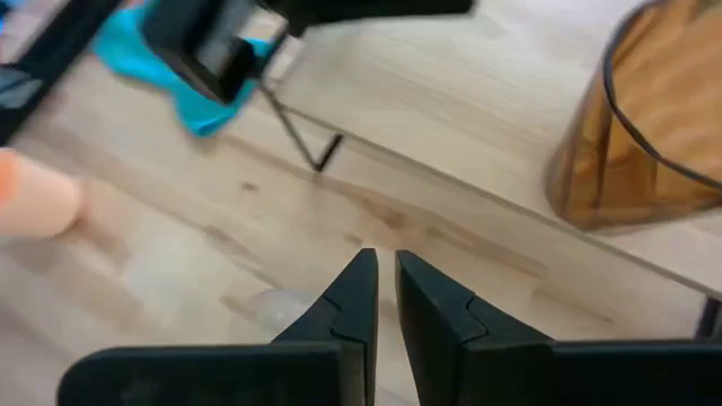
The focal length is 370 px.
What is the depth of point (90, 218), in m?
0.46
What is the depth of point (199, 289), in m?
0.41
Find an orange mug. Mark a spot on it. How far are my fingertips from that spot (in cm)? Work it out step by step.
Where the fingertips would meet: pixel (395, 265), depth ≈ 10.9 cm
Orange mug: pixel (41, 201), depth ≈ 41.0 cm
Ahead = object depth - fingertip depth = 41.0 - 10.9 = 30.1 cm
Right of the fingertips ≈ -36.8 cm
Down from the fingertips ≈ -1.9 cm
Distance = √(ahead² + right² + down²) = √(30.1² + (-36.8)² + (-1.9)²) = 47.6 cm
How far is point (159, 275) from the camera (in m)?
0.42
